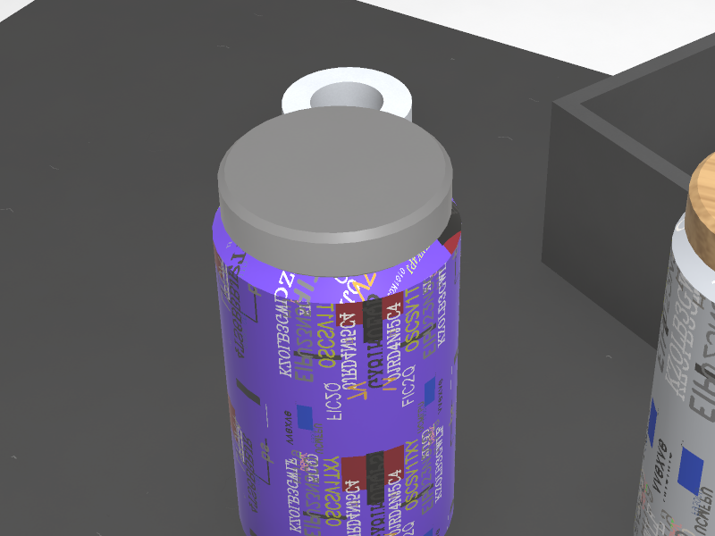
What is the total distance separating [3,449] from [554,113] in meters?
0.232

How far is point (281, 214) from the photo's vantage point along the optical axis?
421 mm

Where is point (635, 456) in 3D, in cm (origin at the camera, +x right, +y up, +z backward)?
(9.5, -6.4, -54.3)

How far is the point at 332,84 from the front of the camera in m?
0.699

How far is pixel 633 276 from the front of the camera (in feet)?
1.904

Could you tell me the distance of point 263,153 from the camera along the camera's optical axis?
44.3cm

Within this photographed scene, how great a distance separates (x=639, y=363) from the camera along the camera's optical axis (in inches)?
22.85

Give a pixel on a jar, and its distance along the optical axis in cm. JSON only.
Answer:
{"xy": [340, 323], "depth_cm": 42.7}

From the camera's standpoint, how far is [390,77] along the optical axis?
702 mm

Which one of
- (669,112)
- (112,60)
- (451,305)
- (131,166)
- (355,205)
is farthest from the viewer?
(112,60)

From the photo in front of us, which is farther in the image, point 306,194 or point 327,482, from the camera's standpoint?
point 327,482

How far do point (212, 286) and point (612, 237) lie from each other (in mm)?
156

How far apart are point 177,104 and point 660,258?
0.258 meters

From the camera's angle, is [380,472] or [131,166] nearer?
[380,472]

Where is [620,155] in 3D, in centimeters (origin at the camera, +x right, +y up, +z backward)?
(9.3, 4.0, -55.9)

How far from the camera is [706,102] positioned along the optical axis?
626 mm

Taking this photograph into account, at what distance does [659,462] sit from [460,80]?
30.7 centimetres

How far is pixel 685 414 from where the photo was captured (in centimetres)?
44.3
